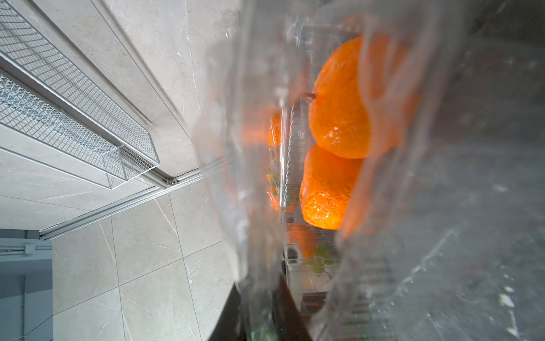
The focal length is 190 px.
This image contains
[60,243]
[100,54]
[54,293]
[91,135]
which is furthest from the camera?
[60,243]

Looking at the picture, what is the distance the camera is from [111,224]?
0.799m

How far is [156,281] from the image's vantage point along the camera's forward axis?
0.727 m

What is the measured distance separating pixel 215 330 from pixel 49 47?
0.451 meters

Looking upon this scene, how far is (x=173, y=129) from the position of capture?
56.1 centimetres

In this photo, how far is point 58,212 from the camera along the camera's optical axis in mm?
709

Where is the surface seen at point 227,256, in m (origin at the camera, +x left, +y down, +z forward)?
(0.135, 0.307, 0.736)

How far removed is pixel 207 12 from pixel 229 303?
0.412 meters

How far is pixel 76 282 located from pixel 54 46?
2.752 feet

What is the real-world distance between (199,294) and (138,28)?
0.754 meters

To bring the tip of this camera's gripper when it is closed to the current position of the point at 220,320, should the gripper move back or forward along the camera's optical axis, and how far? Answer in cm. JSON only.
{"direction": "back", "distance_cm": 3.2}

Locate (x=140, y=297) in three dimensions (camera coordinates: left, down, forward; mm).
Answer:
(457, 440, 715)

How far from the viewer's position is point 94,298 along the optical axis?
0.721m

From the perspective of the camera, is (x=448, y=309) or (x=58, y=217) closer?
(x=448, y=309)

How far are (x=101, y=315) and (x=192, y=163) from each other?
0.614 metres

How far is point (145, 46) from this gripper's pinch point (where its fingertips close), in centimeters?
42.1

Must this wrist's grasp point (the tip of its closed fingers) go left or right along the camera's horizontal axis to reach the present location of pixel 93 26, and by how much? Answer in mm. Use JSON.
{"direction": "left", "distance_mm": 262}

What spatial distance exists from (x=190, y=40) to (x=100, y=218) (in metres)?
0.818

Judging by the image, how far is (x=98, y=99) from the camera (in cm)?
38.3

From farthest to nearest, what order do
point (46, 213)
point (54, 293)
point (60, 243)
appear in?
1. point (60, 243)
2. point (54, 293)
3. point (46, 213)

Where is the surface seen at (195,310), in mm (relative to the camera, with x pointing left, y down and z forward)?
(243, 471, 690)

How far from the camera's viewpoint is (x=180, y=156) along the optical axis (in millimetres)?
697

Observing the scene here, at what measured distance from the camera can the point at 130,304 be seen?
2.327 ft

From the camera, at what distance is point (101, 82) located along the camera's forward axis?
37.3cm

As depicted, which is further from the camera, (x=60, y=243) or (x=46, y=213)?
(x=60, y=243)

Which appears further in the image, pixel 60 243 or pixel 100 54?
pixel 60 243

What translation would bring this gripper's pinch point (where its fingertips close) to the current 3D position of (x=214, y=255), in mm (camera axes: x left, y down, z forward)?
(187, 255, 645)
